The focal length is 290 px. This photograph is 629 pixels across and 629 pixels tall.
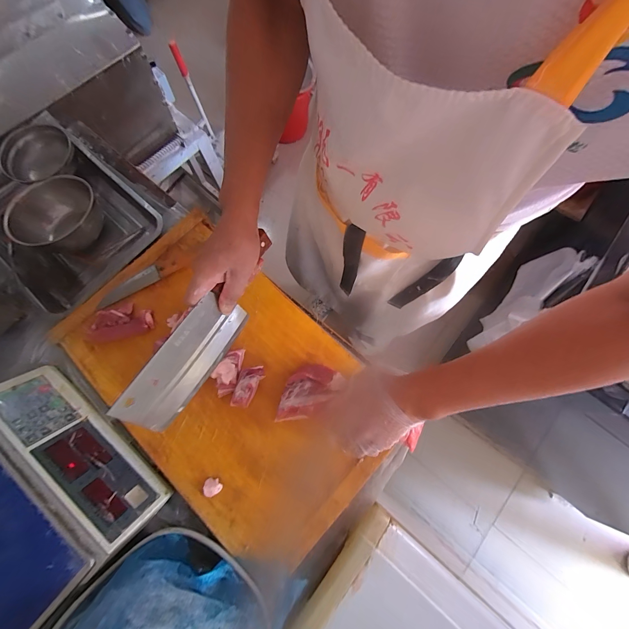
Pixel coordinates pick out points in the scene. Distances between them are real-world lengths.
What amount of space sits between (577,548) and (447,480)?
54.6 centimetres

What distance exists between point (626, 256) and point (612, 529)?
1.329 meters

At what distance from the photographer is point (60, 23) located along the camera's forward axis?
776 millimetres

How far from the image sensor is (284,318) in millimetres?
552

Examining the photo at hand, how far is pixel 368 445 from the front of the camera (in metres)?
0.402

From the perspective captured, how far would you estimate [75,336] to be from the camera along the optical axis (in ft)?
1.753

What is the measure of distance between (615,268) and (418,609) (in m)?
0.758

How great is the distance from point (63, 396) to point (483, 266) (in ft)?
2.549

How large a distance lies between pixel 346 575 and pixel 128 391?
1.382ft

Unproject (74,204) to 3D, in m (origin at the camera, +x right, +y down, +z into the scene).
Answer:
(-0.533, -0.245, 0.647)

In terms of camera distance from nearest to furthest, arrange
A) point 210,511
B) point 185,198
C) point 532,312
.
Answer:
point 210,511 < point 532,312 < point 185,198

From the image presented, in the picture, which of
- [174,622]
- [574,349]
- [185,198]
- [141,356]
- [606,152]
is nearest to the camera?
[606,152]

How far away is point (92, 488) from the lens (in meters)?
0.446

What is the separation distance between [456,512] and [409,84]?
161.7 centimetres

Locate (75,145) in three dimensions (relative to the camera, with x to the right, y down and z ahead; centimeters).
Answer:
(-53.7, -37.8, 65.5)

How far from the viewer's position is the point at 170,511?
491 millimetres

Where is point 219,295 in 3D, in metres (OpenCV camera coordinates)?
(-0.131, -0.027, 0.402)

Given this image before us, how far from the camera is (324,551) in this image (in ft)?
1.573

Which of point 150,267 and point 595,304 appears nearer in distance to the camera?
point 595,304

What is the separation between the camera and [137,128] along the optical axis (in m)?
0.999

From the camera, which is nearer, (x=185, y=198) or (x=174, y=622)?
(x=174, y=622)

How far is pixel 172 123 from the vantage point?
1099 mm
